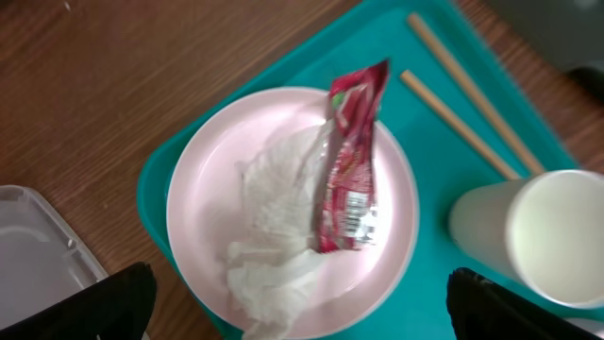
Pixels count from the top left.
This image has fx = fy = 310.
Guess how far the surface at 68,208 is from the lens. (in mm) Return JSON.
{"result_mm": 242}
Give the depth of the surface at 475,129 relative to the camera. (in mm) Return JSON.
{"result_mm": 254}
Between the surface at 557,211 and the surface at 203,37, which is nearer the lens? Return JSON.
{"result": "surface at 557,211"}
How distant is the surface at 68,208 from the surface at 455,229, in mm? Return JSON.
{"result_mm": 306}
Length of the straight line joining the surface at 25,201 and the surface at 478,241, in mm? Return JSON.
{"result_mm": 334}
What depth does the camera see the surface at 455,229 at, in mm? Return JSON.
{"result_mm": 237}
